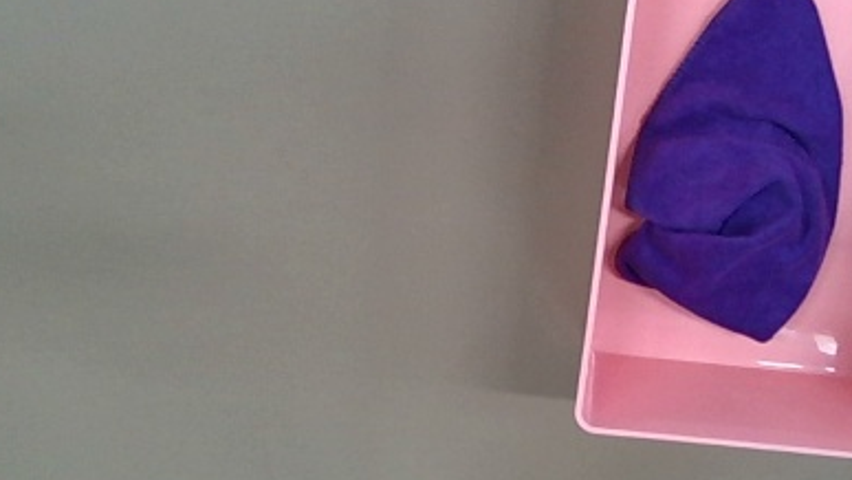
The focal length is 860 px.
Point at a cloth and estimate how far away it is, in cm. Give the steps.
Pixel: (738, 157)
Endpoints: (650, 110), (840, 179)
Size in pixels = √((840 - 650)² + (179 - 110)²) = 202 px
Real size ≈ 14.0 cm
Distance from the camera = focal length · real size / size in pixels = 860 · 14.0 / 202 = 59.6 cm
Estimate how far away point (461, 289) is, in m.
0.628
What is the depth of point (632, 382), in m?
0.607
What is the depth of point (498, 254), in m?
0.620
